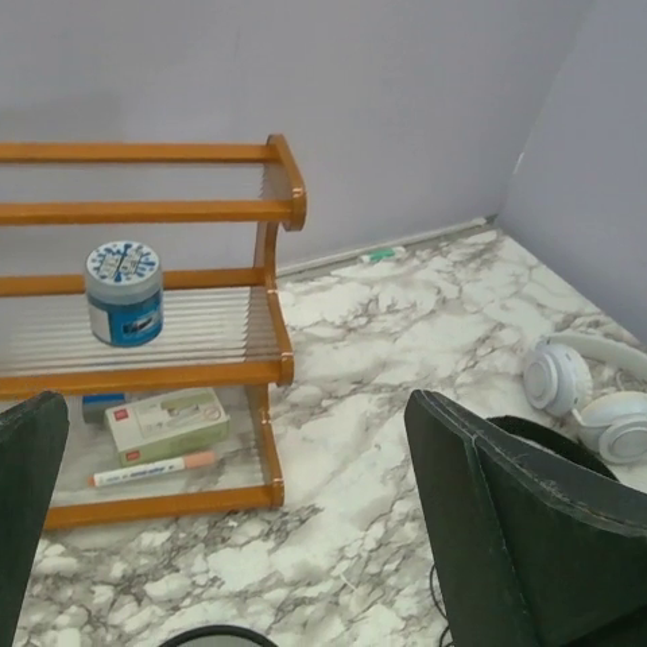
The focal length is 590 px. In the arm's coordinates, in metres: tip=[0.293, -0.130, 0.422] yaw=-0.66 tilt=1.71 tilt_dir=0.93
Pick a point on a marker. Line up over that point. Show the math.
Marker: at (151, 469)
Where the gripper would land: below the picture
Error right in the picture ≈ -0.064 m
Error up in the picture ≈ 0.230 m
Picture right, in the arm's axes = (cos(yaw), sin(yaw)) = (cos(-0.66), sin(-0.66)) = (0.790, -0.613)
Picture up, in the arm's axes = (-sin(yaw), cos(yaw)) = (0.613, 0.790)
Move = error right * picture right + error up * picture up = -0.064 * (0.790, -0.613) + 0.230 * (0.613, 0.790) = (0.090, 0.221) m
New position = tip + move = (0.293, -0.130) + (0.090, 0.221) = (0.383, 0.091) m
Length of the move = sqrt(0.090^2 + 0.221^2) = 0.239 m
Lined up already (within 0.02 m)? 0.239 >= 0.02, so no
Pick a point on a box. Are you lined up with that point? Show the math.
Box: at (167, 425)
Where the gripper would land: below the picture
Error right in the picture ≈ -0.052 m
Error up in the picture ≈ 0.265 m
Picture right, in the arm's axes = (cos(yaw), sin(yaw)) = (cos(-0.66), sin(-0.66)) = (0.790, -0.613)
Picture up, in the arm's axes = (-sin(yaw), cos(yaw)) = (0.613, 0.790)
Move = error right * picture right + error up * picture up = -0.052 * (0.790, -0.613) + 0.265 * (0.613, 0.790) = (0.121, 0.241) m
New position = tip + move = (0.293, -0.130) + (0.121, 0.241) = (0.414, 0.111) m
Length of the move = sqrt(0.121^2 + 0.241^2) = 0.270 m
Lined up (within 0.02 m)? 0.270 >= 0.02, so no
